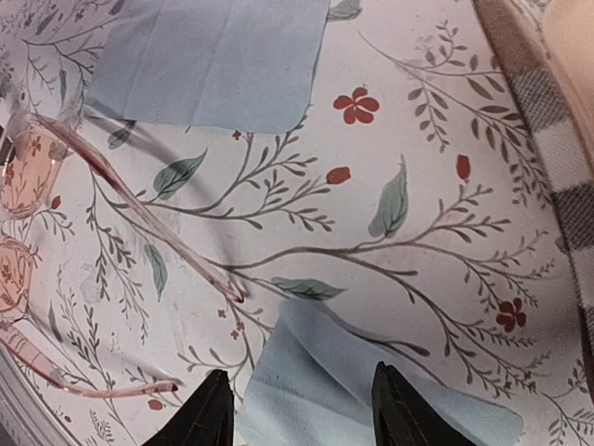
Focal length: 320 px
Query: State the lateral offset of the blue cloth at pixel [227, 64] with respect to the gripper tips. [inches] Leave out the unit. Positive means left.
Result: 1.3
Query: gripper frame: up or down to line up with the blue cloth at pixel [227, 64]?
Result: up
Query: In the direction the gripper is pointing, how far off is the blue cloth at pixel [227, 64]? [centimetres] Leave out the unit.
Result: 8.7
